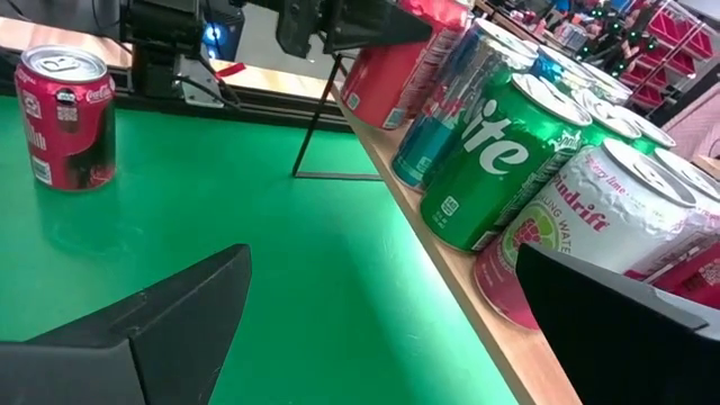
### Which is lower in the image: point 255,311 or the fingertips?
Point 255,311

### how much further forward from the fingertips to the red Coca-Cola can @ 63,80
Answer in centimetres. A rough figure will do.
20 cm

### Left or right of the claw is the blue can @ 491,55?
Right

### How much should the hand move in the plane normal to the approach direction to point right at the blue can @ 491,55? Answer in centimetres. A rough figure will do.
8 cm right and 6 cm up

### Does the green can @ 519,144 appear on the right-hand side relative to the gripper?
Yes

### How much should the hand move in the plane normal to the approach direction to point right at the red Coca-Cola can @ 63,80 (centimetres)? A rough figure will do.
24 cm left and 4 cm up

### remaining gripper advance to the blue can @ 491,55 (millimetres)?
173 mm

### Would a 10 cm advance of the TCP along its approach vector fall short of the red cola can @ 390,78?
Yes

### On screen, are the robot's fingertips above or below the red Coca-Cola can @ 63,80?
Below

